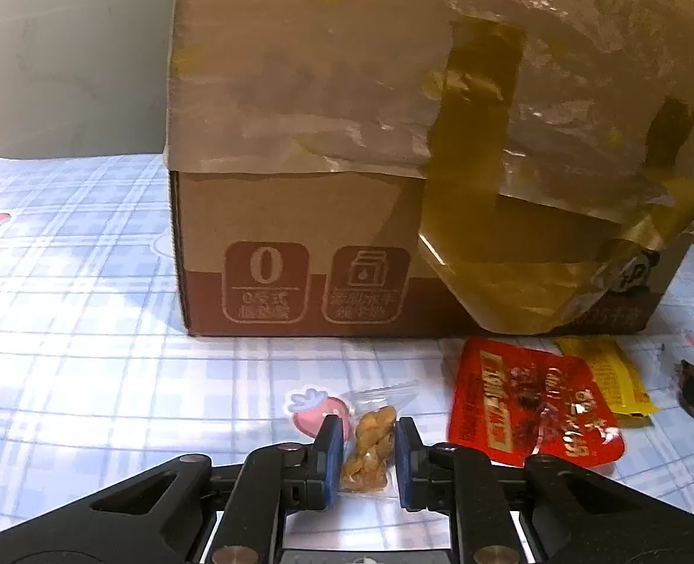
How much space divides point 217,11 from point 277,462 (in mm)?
140

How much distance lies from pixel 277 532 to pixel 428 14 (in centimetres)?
16.3

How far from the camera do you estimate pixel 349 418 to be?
177mm

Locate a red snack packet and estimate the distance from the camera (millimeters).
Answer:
[536, 401], 190 millimeters

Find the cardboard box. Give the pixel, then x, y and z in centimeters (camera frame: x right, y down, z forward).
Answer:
(316, 252), at (-1.3, -1.3, 19.2)

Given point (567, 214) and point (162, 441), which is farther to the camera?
point (567, 214)

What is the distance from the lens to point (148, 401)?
0.550 ft

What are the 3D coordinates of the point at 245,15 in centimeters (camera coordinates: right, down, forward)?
(-3.5, -9.2, 13.0)

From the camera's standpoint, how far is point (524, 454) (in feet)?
0.551

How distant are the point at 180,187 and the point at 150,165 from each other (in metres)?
0.259

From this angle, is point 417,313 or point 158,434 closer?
point 158,434

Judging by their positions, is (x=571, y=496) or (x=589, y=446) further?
(x=589, y=446)

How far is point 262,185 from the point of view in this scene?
170mm

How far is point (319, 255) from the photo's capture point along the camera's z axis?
0.193 m

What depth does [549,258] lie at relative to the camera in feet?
0.637

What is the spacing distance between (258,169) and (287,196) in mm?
17

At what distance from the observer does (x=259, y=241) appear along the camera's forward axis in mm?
184

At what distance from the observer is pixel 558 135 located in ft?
0.572

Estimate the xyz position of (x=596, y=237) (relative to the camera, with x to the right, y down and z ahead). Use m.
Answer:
(0.122, -0.024, 0.195)
